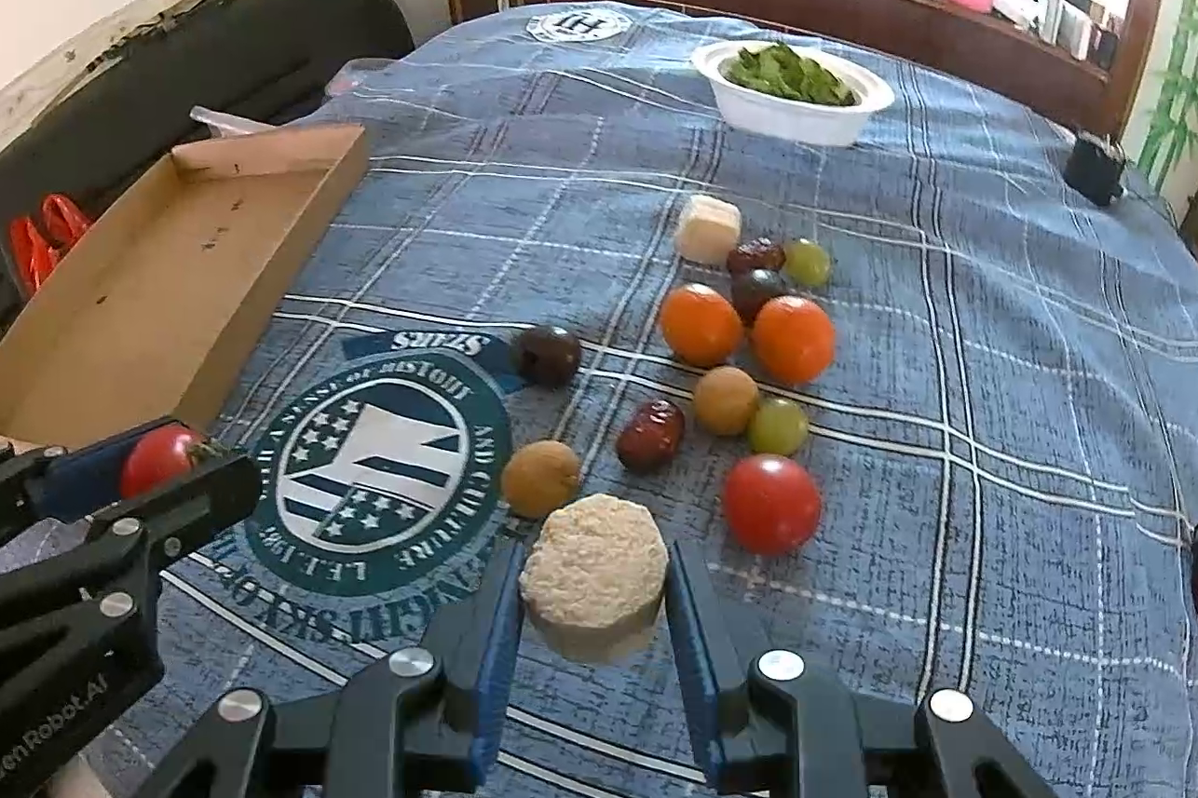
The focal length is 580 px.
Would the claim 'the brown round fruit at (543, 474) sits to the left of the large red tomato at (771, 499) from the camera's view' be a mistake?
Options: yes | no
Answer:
no
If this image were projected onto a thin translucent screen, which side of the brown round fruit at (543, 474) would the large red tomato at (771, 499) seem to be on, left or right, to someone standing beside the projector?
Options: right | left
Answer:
right
